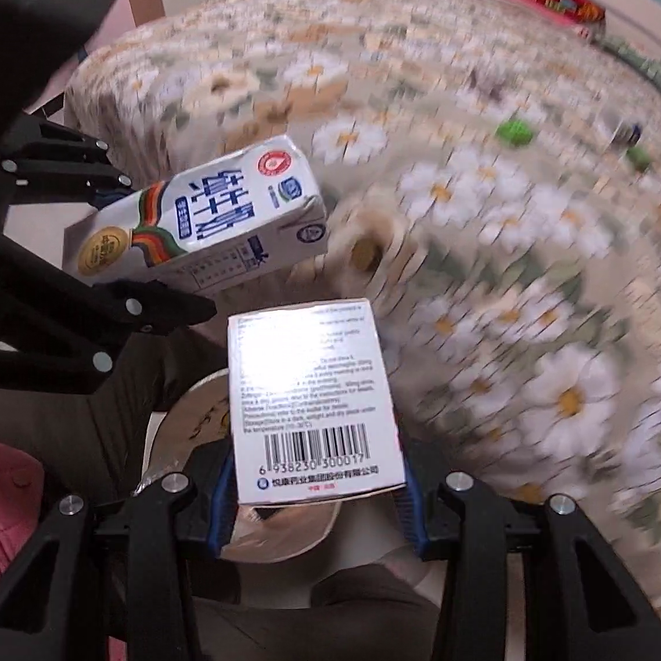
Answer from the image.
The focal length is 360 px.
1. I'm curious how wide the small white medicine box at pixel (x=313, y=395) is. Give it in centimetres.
4.3
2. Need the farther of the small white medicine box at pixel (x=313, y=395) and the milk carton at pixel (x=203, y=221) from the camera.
milk carton
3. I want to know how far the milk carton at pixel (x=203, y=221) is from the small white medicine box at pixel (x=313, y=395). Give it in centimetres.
8.5
